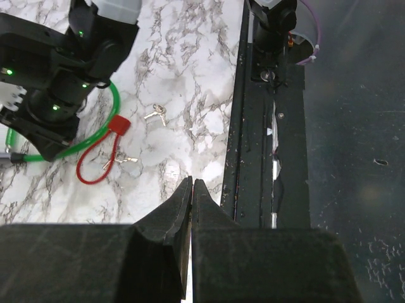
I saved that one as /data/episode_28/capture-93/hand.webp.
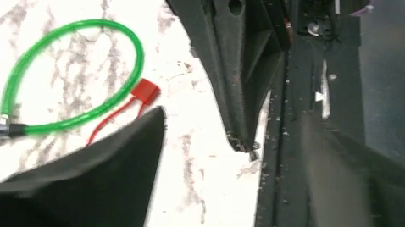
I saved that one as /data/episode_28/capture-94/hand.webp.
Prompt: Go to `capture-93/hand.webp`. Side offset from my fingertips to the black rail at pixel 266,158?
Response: 120 mm right.

